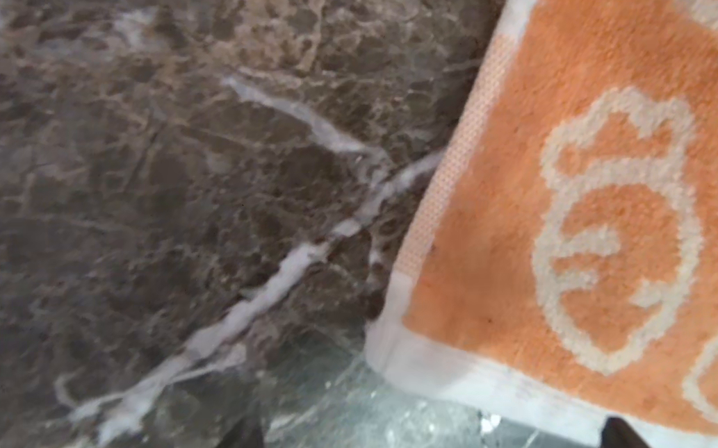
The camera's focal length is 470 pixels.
(1) Range to the spot at 441,101 (cm)? Format: JSON
Solution: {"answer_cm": 10.7}
(2) I want to know how far the spot at 227,181 is from the spot at 441,101. (in cm) Format: JSON
Solution: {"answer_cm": 5.2}
(3) How far is the spot at 227,181 from where the picture was taken (cm)? Format: JSON
Solution: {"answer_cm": 11.1}
(4) I want to know how far the spot at 425,30 is from the camera. (in cm) Format: JSON
Solution: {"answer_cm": 10.3}
